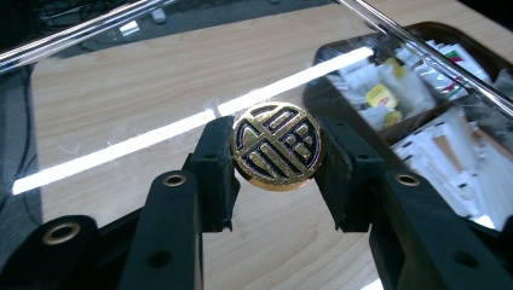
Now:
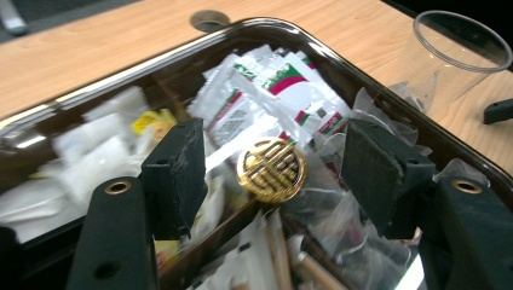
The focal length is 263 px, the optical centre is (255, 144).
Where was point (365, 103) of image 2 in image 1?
[506, 76]
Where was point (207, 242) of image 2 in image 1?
[425, 116]
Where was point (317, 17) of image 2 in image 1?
hidden
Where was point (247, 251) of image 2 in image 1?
[443, 125]
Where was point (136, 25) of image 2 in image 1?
[332, 19]
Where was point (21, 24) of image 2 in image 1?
[163, 16]
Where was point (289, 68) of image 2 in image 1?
[455, 52]
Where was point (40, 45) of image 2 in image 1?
[282, 22]
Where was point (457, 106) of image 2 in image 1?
out of view
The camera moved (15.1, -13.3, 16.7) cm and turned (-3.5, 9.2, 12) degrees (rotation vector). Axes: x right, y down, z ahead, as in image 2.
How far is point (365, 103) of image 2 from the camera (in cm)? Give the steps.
Match in image 1: (506, 76)
Lens distortion: small
Without the rotation = (506, 76) rotated by (3.5, -9.2, -12) degrees = (422, 26)
Disparity in y = 26 - 103 = -77 px
Pixels from centre = 26 - 144 = -118 px
Depth = (focal length * move down - pixels from centre * move ahead) / disparity = (263 * (-13.3) - (-118) * 16.7) / (-77) = (-3497.9 - (-1970.6)) / (-77) = -1527.3 / (-77) = 19.8 cm
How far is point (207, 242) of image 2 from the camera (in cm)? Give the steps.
Match in image 1: (425, 116)
Lens distortion: small
Without the rotation = (425, 116) rotated by (3.5, -9.2, -12) degrees = (362, 74)
Disparity in y = 74 - 242 = -168 px
Pixels from centre = 74 - 144 = -70 px
Depth = (focal length * move down - pixels from centre * move ahead) / disparity = (263 * (-13.3) - (-70) * 16.7) / (-168) = (-3497.9 - (-1169)) / (-168) = -2328.9 / (-168) = 13.9 cm
